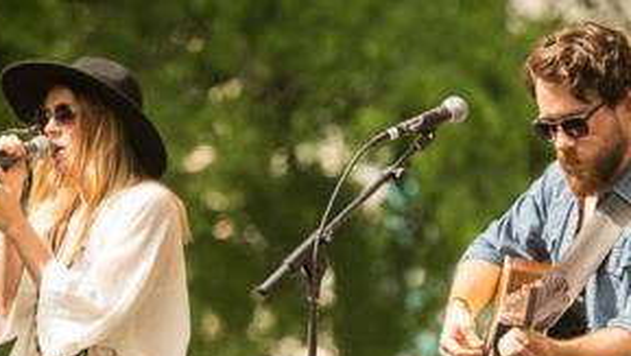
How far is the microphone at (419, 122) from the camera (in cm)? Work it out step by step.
Edges: (376, 138), (469, 106)
True size across the line of sight ~ 27.0 cm
Apparent size = sqrt((469 - 376)**2 + (138 - 106)**2) = 98 px
Focal length ~ 4930 px
Distance from the camera = focal length * true size / apparent size = 4930 * 27.0 / 98 = 1358.3 cm
